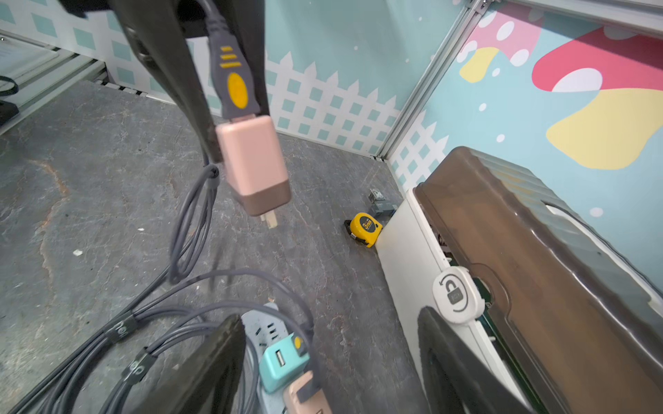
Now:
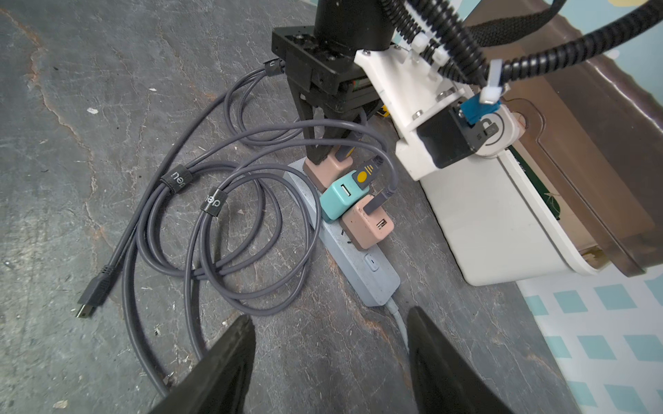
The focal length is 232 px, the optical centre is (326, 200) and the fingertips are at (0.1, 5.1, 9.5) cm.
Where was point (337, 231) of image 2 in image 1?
[278, 408]
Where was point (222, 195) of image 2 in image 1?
[149, 359]
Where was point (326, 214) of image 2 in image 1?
[263, 382]
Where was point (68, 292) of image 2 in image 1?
out of view
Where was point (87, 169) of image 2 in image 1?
[41, 315]
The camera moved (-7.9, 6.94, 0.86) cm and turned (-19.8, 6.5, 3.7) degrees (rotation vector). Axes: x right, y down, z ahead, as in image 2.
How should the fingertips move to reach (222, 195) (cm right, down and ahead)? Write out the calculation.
In image 1: (149, 359)
Lens distortion: small, but non-square pixels can throw off triangulation
Depth by eye ≈ 20.3 cm
Right of the camera = (x − centre x) × depth / focal length = (222 − 326) × 20.3 / 232 = -9.1 cm
Down from the camera = (y − centre y) × depth / focal length = (195 − 200) × 20.3 / 232 = -0.4 cm
Offset = (right, down, depth) − fingertips = (-9.1, -0.4, 20.3) − (0.1, 5.1, 9.5) = (-9.2, -5.5, 10.8) cm
Between the fingers? no
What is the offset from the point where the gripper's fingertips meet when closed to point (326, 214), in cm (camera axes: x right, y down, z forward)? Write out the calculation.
In image 1: (263, 382)
Lens distortion: small
Without the rotation = (263, 382) rotated by (19.8, -6.5, -3.7) degrees = (256, 284)
Parallax in x = 256 − 326 = -70 px
Pixels from centre = 256 − 326 = -70 px
Depth = (focal length × move right − pixels from centre × move ahead) / parallax = (232 × (-7.9) − (-70) × 0.86) / (-70) = (-1832.8 − (-60.2)) / (-70) = -1772.6 / (-70) = 25.3 cm
Right of the camera ≈ -0.1 cm
Down from the camera ≈ 1.3 cm
Offset = (right, down, depth) − fingertips = (-0.1, 1.3, 25.3) − (0.1, 5.1, 9.5) = (-0.2, -3.8, 15.8) cm
Between the fingers? no
